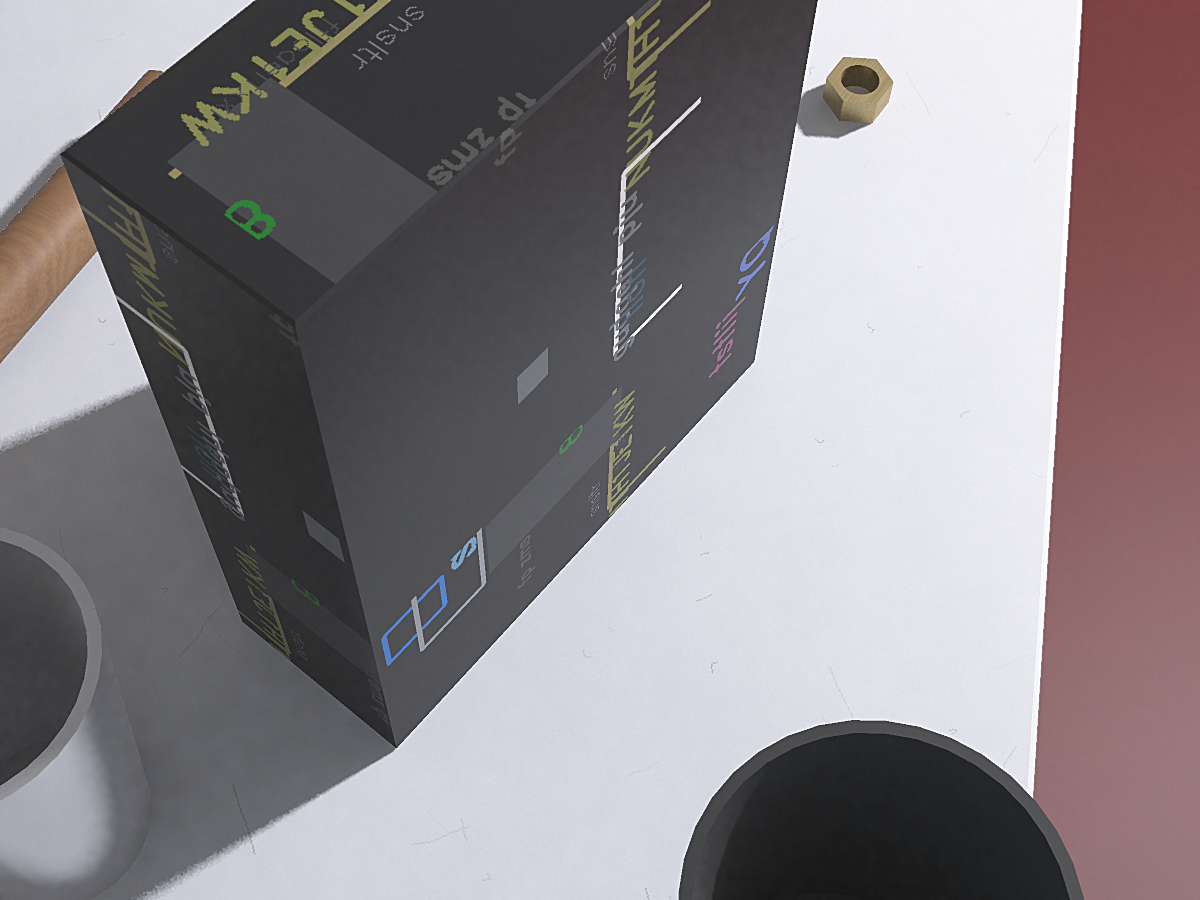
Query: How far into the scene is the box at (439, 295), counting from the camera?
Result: 325 mm.
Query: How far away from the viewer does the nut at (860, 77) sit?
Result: 579 mm.
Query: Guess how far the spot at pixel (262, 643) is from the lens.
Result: 478 mm.
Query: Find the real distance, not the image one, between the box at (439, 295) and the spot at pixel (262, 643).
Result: 185 mm.
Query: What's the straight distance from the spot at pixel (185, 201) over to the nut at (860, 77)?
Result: 331 mm.
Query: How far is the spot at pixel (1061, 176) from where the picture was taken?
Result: 565 mm.
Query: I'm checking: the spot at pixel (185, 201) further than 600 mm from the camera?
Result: No.
